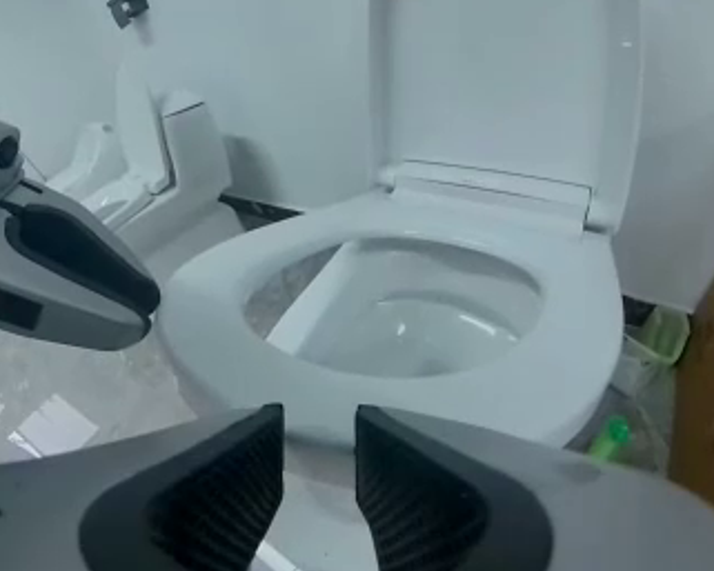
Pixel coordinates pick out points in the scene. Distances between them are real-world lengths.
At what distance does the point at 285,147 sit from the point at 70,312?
1.124 meters

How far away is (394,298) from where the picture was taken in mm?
569

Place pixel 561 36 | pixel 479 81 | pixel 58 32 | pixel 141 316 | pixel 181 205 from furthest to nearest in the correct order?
pixel 58 32 → pixel 181 205 → pixel 479 81 → pixel 561 36 → pixel 141 316

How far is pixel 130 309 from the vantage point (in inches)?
6.05

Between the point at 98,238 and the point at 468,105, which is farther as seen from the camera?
the point at 468,105

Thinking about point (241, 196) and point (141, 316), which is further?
point (241, 196)

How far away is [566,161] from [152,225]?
3.592ft

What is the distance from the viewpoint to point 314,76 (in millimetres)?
853

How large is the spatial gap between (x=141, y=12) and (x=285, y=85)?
86.4cm

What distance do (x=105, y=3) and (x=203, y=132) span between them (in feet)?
3.716

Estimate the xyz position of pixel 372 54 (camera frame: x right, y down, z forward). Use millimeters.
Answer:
(31, -361, 458)

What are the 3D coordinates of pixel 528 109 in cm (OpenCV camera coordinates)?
(25.3, -24.6, 42.5)

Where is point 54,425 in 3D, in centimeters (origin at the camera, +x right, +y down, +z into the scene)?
(-98.1, 50.0, 84.1)

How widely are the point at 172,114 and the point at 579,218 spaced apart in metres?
1.064

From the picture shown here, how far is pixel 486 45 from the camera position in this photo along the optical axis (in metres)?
0.402

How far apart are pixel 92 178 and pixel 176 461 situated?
1831 mm

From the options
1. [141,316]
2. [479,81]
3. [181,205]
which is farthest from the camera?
[181,205]

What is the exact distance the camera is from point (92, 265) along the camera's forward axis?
16.9 cm

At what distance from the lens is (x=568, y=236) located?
0.436 m

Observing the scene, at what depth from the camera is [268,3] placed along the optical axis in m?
0.745

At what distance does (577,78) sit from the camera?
0.365m

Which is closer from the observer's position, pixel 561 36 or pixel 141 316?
pixel 141 316

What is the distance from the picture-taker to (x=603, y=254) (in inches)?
15.38
